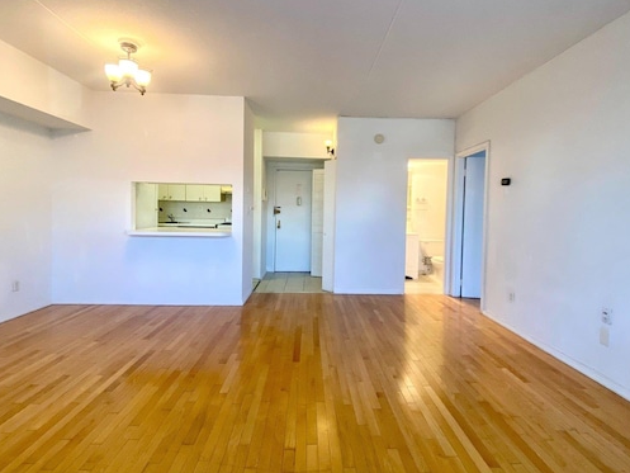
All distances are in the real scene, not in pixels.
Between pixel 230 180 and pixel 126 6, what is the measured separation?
2.16m

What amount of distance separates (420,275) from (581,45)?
16.5 ft

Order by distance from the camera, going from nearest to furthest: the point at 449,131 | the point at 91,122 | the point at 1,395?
the point at 1,395 < the point at 91,122 < the point at 449,131

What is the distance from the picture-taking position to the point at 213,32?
264 centimetres

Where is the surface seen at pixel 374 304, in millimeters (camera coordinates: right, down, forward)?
(836, 935, 4607)

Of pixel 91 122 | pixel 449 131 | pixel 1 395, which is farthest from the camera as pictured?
pixel 449 131

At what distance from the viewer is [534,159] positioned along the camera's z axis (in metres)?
3.26

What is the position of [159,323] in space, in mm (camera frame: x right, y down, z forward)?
(-1706, 951, 3717)

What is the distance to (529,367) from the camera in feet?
9.10

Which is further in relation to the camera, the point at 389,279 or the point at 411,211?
the point at 411,211

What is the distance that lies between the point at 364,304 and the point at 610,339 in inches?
104

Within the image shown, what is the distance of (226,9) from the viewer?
2.32 m

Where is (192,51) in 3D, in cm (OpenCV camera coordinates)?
(-112, -170, 297)

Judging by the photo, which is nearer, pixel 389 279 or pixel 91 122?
pixel 91 122

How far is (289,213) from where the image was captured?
6968 millimetres

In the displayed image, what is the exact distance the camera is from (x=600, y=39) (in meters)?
2.44

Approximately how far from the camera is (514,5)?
7.12 feet

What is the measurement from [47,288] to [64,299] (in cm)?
23

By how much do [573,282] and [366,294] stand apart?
279 cm

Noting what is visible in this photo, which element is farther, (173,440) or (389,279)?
(389,279)

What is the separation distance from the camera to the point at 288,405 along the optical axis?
2.19 meters

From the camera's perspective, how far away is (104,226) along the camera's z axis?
4.29m

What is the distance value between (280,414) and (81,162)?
13.3 feet
